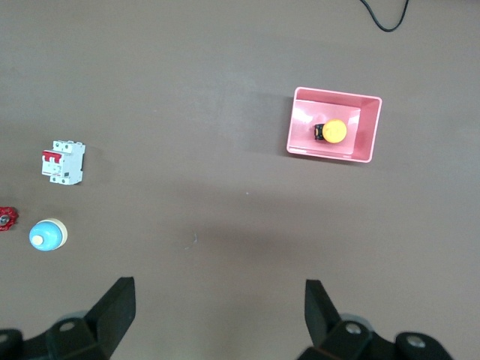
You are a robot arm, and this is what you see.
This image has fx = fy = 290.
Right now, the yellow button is 35.5 cm from the gripper tips.
